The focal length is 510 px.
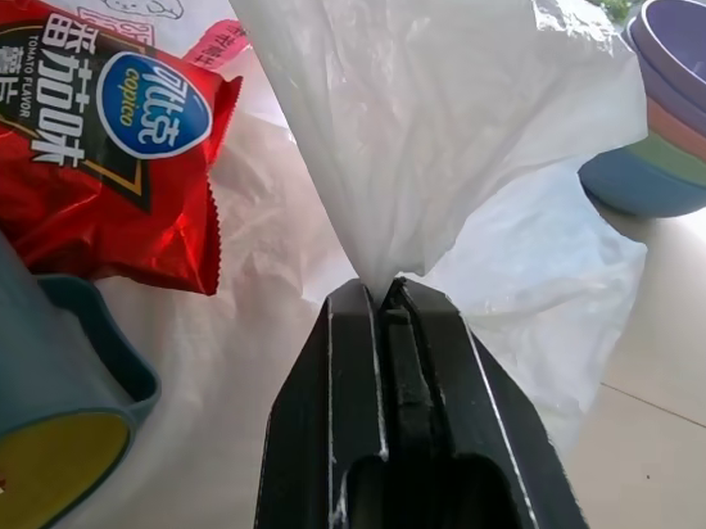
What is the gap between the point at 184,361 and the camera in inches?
7.16

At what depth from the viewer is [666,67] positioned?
0.873 ft

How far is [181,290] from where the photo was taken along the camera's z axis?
0.645 ft

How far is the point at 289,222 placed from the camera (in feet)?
0.776

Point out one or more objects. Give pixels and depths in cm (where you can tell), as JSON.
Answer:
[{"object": "teal mug", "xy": [12, 424]}, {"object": "red snack packet", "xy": [75, 141], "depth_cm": 16.4}]

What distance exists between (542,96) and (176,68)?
0.493 feet

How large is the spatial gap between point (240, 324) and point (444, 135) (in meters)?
0.127

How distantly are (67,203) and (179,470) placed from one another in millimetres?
96

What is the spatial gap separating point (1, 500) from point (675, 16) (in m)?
0.421

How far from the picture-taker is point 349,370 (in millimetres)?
65

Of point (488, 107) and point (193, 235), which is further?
point (193, 235)

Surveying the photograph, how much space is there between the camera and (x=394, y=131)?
0.320ft

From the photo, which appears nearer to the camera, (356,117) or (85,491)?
(356,117)

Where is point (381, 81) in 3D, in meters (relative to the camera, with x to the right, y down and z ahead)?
(0.006, -0.036, 0.099)

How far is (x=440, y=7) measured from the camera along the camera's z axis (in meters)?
0.104

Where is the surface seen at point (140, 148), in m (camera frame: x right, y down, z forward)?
(-0.077, -0.042, 0.178)

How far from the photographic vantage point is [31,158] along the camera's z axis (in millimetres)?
156

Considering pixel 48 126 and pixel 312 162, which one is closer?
pixel 312 162
